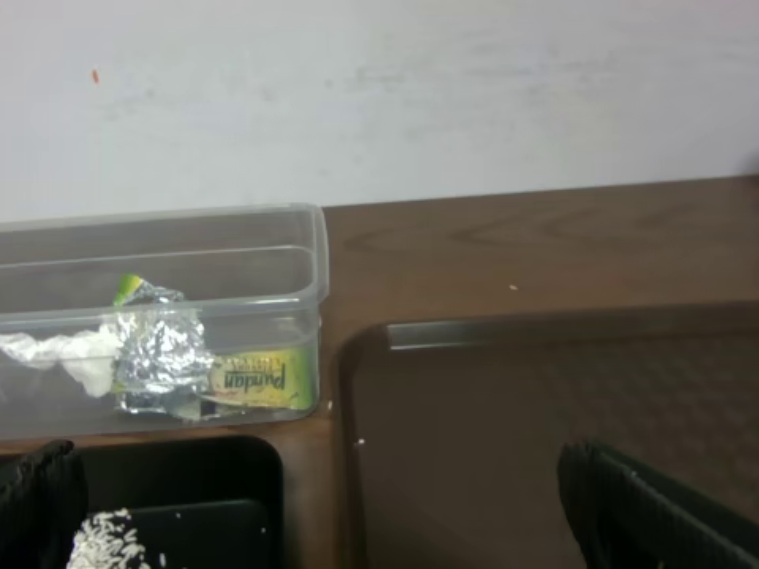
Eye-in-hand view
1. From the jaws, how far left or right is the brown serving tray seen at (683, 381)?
Estimate: 23.9 cm right.
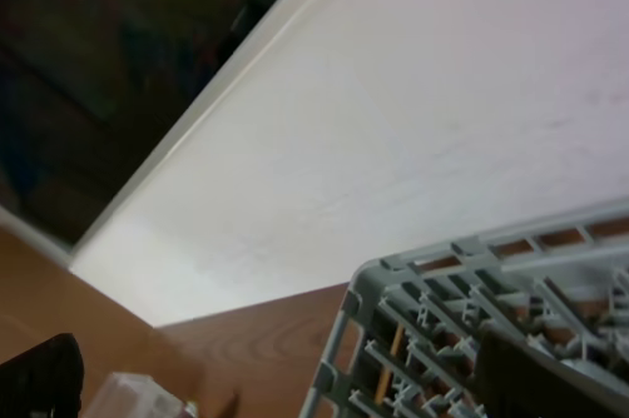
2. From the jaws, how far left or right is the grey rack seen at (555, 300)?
Estimate: 22.8 cm right.
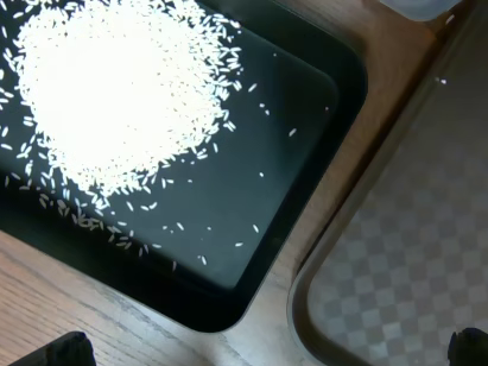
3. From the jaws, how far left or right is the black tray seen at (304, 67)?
Estimate: 2.3 cm right.
